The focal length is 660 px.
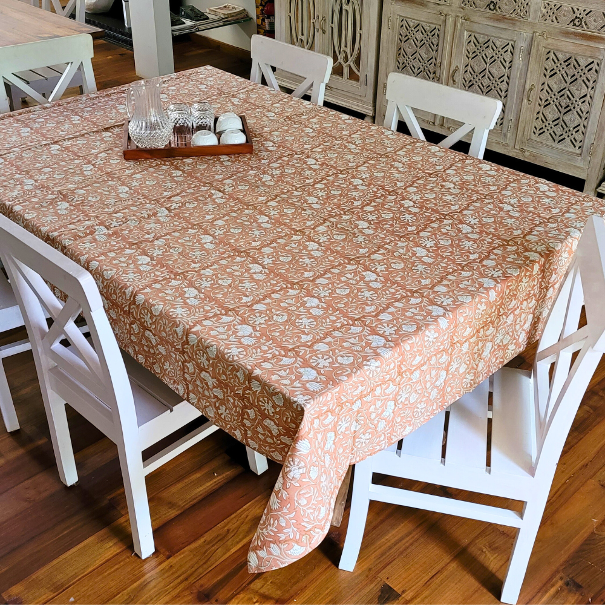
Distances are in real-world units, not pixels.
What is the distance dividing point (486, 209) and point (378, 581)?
35.0 inches

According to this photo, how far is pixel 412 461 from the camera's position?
132 centimetres

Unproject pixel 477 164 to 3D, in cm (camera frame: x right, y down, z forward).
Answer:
(47, -37, 179)

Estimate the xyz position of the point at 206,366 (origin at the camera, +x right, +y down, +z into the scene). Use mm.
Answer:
(-168, 111, 1153)

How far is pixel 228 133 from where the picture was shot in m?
1.83

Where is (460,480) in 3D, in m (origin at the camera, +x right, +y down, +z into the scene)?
(0.31, 0.35, 1.31)

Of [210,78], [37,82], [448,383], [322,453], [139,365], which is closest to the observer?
[322,453]

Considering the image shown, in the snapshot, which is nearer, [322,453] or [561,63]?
[322,453]

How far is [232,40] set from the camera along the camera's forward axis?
16.3 ft

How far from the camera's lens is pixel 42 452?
71.4 inches

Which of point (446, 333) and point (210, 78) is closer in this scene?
point (446, 333)

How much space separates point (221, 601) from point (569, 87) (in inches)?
97.4

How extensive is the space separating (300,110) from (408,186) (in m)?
0.61

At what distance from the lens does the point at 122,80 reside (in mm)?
4488

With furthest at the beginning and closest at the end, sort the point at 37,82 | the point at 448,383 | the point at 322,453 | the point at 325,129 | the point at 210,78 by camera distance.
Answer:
the point at 37,82, the point at 210,78, the point at 325,129, the point at 448,383, the point at 322,453

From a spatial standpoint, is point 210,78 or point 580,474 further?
point 210,78

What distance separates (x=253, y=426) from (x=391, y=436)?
0.85 feet

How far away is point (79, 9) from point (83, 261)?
260 centimetres

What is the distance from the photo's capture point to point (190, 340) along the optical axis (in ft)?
3.79

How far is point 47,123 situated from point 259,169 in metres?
0.74

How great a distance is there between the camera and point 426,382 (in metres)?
1.20

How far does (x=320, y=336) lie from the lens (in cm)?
114

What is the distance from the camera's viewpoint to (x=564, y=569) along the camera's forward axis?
4.99ft
